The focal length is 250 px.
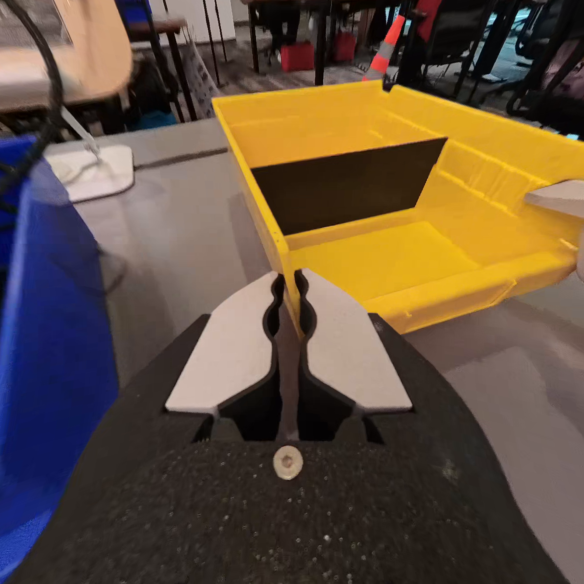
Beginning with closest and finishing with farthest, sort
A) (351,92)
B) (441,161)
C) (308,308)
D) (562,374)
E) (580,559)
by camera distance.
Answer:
1. (308,308)
2. (580,559)
3. (562,374)
4. (441,161)
5. (351,92)

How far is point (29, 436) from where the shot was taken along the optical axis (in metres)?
0.086

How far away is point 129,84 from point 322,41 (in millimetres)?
1667

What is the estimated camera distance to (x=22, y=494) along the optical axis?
80 millimetres

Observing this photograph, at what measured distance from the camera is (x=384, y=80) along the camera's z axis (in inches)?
116.22

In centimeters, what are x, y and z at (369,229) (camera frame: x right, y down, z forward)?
(8.4, -6.8, 26.7)

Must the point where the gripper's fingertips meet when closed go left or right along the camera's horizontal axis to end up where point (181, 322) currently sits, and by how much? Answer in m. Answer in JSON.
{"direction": "left", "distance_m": 0.095}

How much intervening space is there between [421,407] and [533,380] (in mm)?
186

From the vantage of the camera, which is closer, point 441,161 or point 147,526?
point 147,526

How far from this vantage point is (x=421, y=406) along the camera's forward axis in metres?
0.063

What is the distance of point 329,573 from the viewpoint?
37 millimetres

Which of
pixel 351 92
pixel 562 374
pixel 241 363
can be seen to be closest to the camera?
pixel 241 363

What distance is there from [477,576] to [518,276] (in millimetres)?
171

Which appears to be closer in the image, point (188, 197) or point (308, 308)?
point (308, 308)

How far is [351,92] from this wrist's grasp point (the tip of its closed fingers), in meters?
0.286

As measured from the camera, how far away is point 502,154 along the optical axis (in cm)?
19.9

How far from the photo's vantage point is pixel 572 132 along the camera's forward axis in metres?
1.253

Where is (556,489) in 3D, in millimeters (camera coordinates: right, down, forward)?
(151, 113, 140)

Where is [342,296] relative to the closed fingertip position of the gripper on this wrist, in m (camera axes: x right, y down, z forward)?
(0.023, 0.012, -0.039)

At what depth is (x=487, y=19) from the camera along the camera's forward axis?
6.156ft

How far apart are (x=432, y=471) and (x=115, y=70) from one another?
1.340 feet

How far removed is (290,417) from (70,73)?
38.7cm

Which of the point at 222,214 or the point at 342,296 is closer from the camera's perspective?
the point at 342,296

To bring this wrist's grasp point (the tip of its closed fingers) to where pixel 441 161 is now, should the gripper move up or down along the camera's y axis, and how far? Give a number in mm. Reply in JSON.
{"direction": "up", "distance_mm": 120}

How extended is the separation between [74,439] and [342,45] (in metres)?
5.242

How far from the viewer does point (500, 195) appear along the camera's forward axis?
20.5cm

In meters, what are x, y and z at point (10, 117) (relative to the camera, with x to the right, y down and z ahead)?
(-1.329, -0.823, 1.155)
